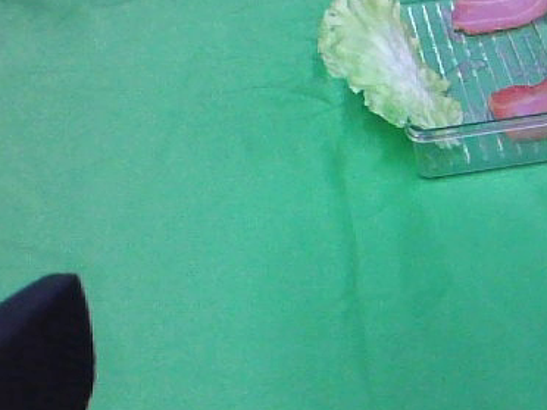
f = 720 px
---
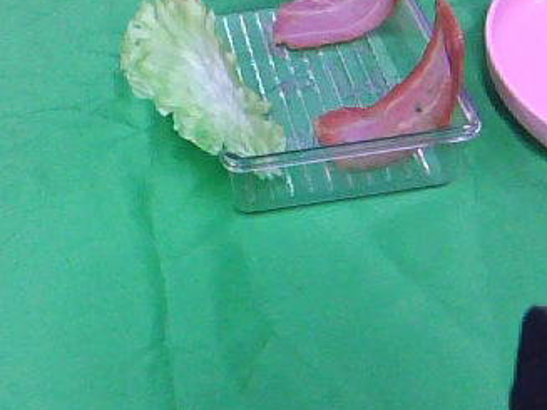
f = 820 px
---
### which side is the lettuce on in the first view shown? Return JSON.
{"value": "right"}

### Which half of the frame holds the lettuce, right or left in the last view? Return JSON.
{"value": "left"}

